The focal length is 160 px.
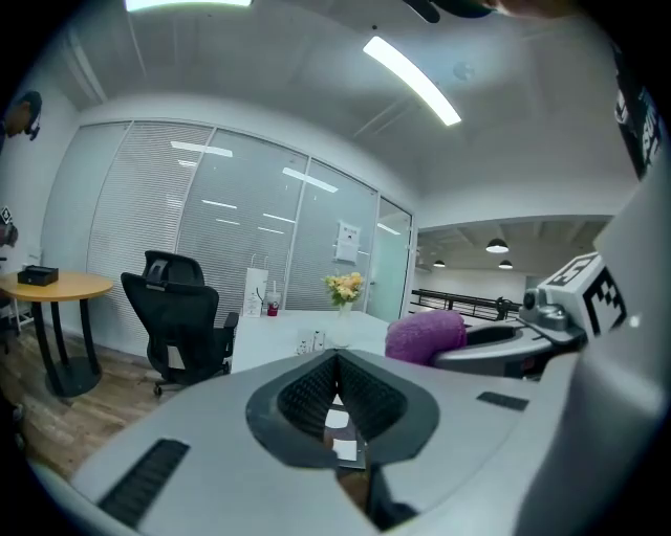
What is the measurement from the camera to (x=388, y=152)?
7.692 ft

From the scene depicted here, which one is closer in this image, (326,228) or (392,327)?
(392,327)

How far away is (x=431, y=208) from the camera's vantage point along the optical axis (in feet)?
8.324

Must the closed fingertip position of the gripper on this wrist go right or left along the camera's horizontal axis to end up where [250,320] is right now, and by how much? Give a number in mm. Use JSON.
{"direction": "left", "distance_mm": 461}

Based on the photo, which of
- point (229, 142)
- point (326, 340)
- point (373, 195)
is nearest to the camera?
point (326, 340)

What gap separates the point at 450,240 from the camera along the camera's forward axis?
4.114 metres

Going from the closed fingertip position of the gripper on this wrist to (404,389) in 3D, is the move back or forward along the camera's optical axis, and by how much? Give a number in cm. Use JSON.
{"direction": "back", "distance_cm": 5.8}

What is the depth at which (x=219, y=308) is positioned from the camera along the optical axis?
125.3 centimetres

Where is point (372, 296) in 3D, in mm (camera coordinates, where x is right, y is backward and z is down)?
(552, -2290, 394)

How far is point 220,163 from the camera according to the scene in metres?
1.166

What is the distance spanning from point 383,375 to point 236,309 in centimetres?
161.7

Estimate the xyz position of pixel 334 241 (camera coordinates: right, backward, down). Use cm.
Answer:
(-0.5, -184.6, -34.4)

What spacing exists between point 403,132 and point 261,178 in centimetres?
237.1

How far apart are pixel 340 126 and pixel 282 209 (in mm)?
1643

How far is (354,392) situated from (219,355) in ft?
3.565

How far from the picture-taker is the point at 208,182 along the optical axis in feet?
3.712

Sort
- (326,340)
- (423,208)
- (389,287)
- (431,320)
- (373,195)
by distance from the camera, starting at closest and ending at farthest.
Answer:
1. (431,320)
2. (326,340)
3. (373,195)
4. (389,287)
5. (423,208)

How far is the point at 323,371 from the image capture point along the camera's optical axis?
3.37 inches

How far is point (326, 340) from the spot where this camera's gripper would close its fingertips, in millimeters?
636

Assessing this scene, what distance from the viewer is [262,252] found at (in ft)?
4.728

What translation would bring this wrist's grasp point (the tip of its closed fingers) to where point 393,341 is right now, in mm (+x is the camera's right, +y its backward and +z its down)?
(44, -19, 10)

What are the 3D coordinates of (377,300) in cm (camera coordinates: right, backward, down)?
(65.1, -235.2, 47.2)

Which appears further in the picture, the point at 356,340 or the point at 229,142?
the point at 229,142

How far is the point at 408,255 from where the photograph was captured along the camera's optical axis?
2.627 m

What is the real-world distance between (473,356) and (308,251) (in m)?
1.660

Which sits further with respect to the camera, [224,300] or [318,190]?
[318,190]

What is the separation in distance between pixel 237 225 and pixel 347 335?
1.362 m
